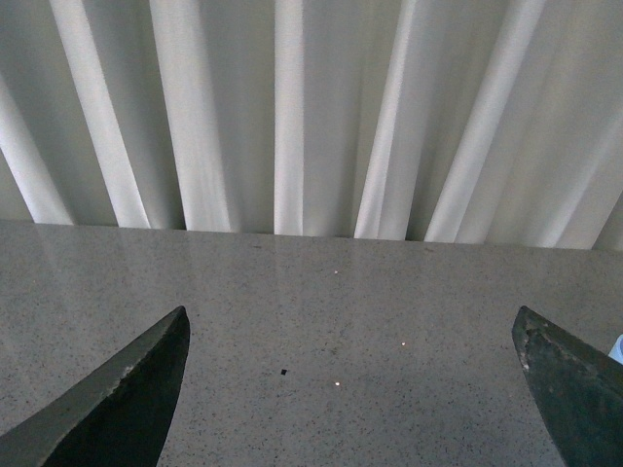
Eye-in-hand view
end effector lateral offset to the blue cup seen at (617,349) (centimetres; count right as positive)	26.6
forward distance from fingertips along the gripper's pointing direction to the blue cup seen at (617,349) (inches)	6.8
